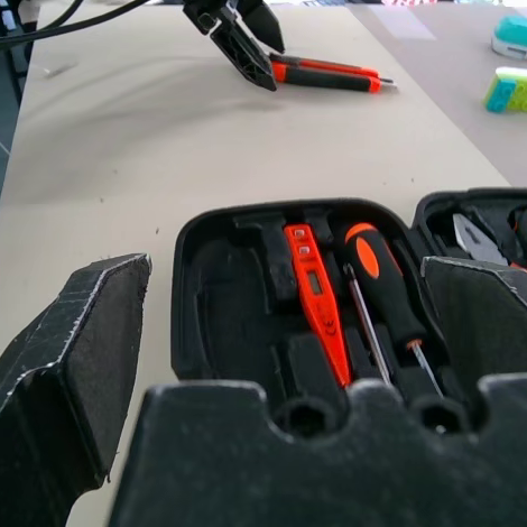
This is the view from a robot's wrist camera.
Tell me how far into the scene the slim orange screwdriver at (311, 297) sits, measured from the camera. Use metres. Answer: 0.239 metres, roughly.
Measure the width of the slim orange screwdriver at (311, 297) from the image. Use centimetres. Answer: Probably around 1.8 centimetres.
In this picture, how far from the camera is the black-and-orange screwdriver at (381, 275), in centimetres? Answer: Its depth is about 25.1 centimetres.
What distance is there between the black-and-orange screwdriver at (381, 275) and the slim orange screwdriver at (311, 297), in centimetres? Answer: Straight line: 4.4 centimetres.
